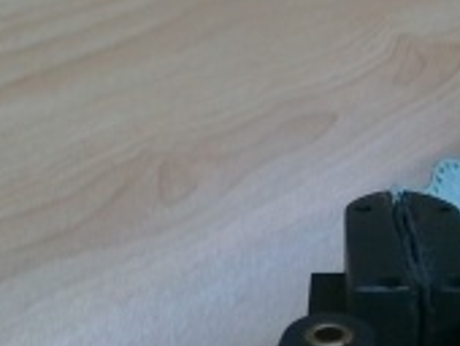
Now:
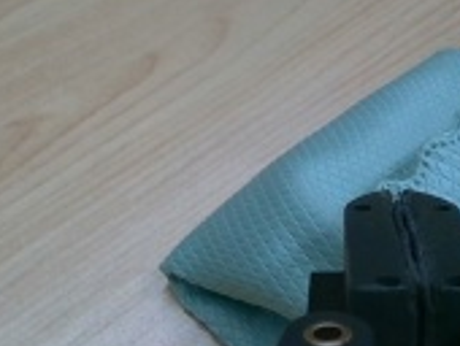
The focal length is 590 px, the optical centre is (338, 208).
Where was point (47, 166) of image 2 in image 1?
out of view
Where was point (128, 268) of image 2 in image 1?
out of view
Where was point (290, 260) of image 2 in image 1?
out of view
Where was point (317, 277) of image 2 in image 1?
on the gripper
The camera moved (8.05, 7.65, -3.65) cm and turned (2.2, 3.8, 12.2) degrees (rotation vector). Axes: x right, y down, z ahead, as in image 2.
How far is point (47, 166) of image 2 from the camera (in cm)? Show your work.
Match in image 1: out of view, so can't triangulate
Estimated depth ~ 18.0 cm
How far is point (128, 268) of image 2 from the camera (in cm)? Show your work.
Match in image 1: out of view, so can't triangulate
Estimated depth ~ 16.5 cm
